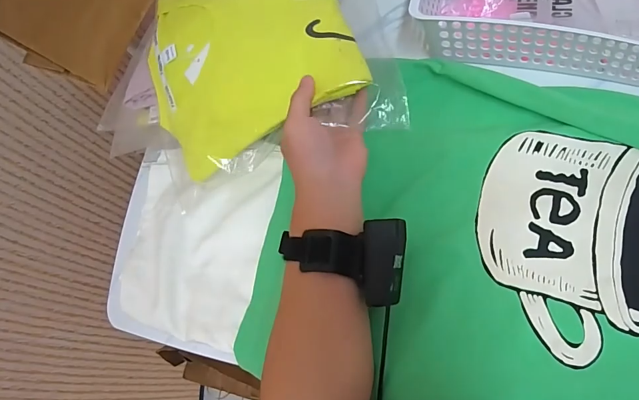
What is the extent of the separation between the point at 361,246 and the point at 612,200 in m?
0.231

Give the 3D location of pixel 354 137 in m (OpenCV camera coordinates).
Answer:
(0.031, -0.059, 0.388)

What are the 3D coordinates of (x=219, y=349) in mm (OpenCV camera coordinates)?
(-109, 145, 396)

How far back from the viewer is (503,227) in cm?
33.6

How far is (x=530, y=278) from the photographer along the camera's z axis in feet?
1.028

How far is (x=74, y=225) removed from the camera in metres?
0.798

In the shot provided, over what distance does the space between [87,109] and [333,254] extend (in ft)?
2.439

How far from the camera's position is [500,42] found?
37.1cm

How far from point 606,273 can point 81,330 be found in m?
0.980

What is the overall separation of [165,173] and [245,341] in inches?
9.61

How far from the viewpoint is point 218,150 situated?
0.448m

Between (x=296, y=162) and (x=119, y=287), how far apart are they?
28.8cm

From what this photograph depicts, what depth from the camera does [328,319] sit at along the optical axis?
1.000ft

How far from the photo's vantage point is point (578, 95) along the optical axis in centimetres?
33.9

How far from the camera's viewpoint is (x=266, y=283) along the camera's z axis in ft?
1.346

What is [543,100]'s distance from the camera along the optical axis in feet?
1.159

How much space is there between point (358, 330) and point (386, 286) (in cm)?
4.2

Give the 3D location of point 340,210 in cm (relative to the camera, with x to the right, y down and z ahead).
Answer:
(1.8, 0.9, 34.3)
